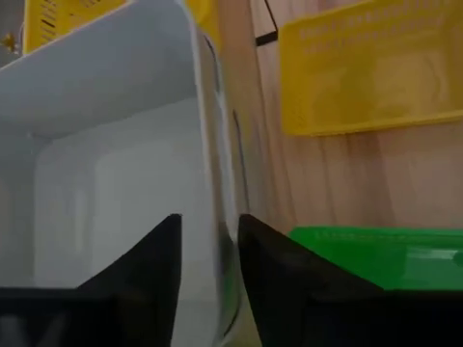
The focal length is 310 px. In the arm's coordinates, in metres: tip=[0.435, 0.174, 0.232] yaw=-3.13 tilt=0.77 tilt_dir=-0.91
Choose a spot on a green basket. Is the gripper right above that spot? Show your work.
Green basket: pixel (418, 259)
Going straight down, the gripper lands at: (216, 230)
Offset right in the image ≈ 0.077 m
Offset up in the image ≈ -0.014 m
Image right, in the arm's axes = (cos(yaw), sin(yaw)) = (cos(-3.13), sin(-3.13)) = (-1.000, -0.012)
Image up, in the arm's axes = (-sin(yaw), cos(yaw)) = (0.012, -1.000)
Move = offset right × image right + offset up × image up = 0.077 × (-1.000, -0.012) + (-0.014) × (0.012, -1.000) = (-0.077, 0.013) m
New position = tip + move = (0.435, 0.174) + (-0.077, 0.013) = (0.358, 0.187) m
Distance to move = √((-0.077)² + 0.013²) = 0.078 m
Lined up (within 0.02 m)? 0.078 ≥ 0.02, so no
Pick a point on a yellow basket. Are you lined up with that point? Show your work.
Yellow basket: pixel (388, 59)
Going straight down, the gripper lands at: (216, 230)
Offset right in the image ≈ 0.080 m
Offset up in the image ≈ 0.173 m
Image right, in the arm's axes = (cos(yaw), sin(yaw)) = (cos(-3.13), sin(-3.13)) = (-1.000, -0.012)
Image up, in the arm's axes = (-sin(yaw), cos(yaw)) = (0.012, -1.000)
Move = offset right × image right + offset up × image up = 0.080 × (-1.000, -0.012) + 0.173 × (0.012, -1.000) = (-0.078, -0.174) m
New position = tip + move = (0.435, 0.174) + (-0.078, -0.174) = (0.357, 0.000) m
Distance to move = √((-0.078)² + (-0.174)²) = 0.191 m
Lined up (within 0.02 m)? 0.191 ≥ 0.02, so no
